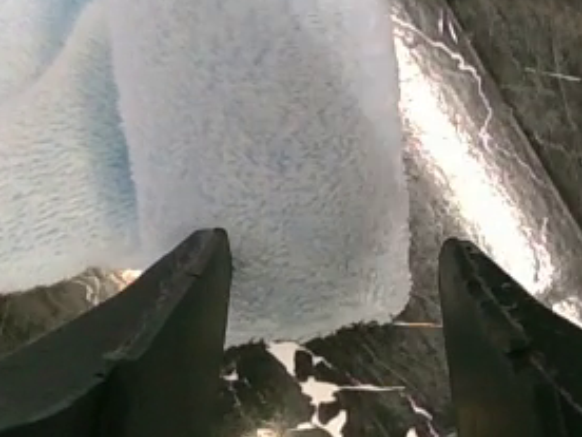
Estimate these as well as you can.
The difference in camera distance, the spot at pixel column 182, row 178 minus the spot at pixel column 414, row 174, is -1.7 inches.
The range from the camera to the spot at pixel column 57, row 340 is 3.8 inches.
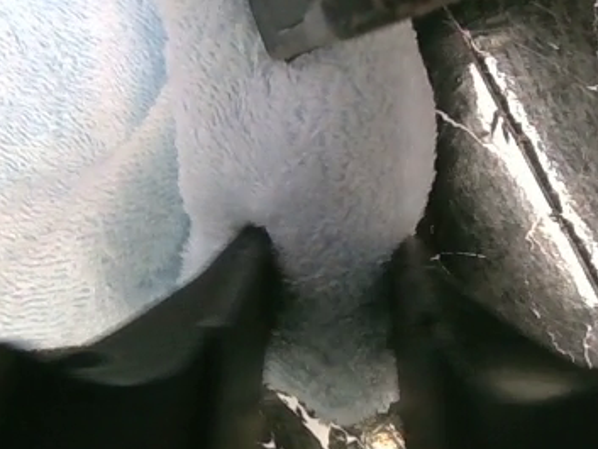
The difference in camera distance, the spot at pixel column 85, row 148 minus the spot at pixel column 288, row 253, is 1.3 inches.
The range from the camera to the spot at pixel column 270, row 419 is 7.4 inches.
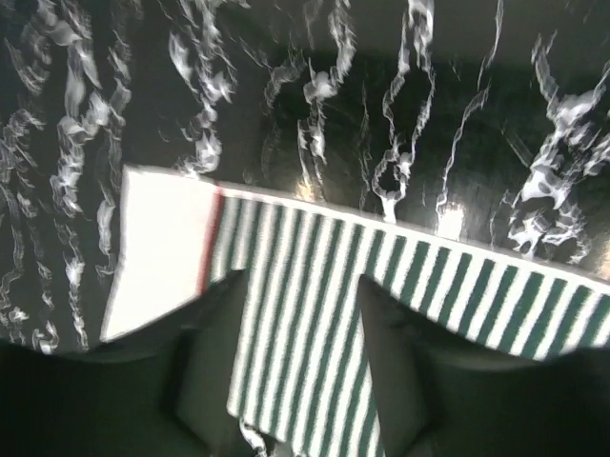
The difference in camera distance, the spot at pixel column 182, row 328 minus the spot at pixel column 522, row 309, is -7.4 inches.
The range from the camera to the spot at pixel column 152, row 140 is 12.2 inches.
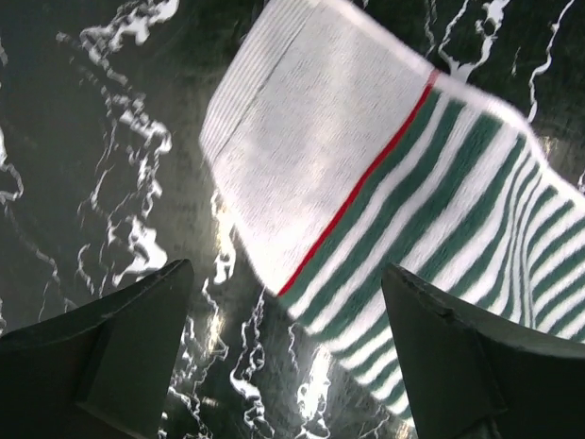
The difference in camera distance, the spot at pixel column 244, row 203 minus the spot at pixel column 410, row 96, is 1.2 inches.
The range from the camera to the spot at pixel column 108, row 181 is 8.7 inches.
